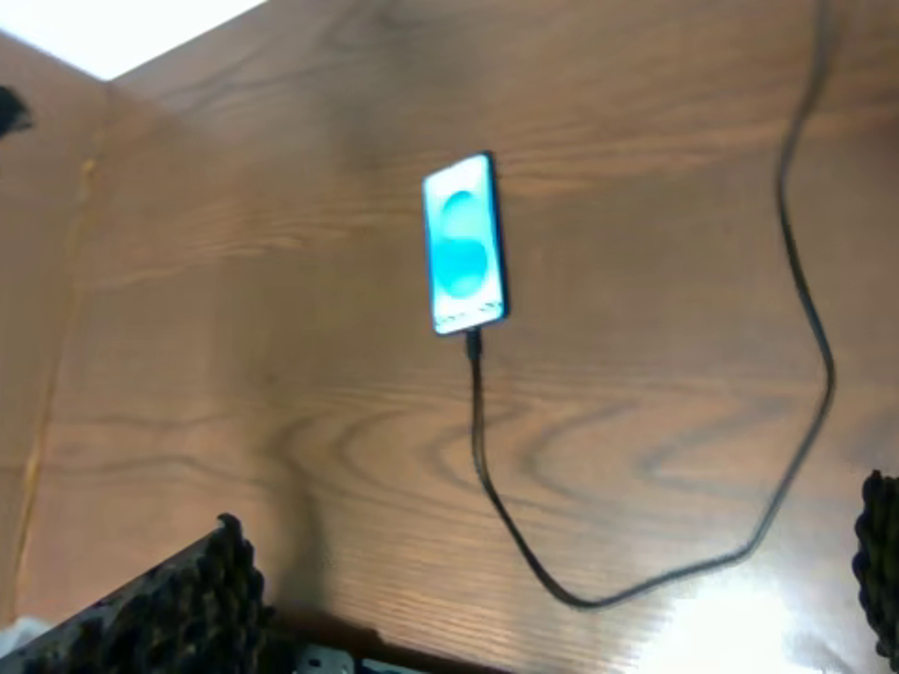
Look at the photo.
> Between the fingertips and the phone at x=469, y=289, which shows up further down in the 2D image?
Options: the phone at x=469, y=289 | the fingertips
the fingertips
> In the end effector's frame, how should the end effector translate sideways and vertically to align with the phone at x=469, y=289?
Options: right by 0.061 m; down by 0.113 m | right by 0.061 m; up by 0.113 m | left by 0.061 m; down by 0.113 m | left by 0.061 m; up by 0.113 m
left by 0.061 m; down by 0.113 m
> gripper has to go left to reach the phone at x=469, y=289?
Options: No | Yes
Yes
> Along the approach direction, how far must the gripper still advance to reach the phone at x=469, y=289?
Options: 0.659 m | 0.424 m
0.424 m
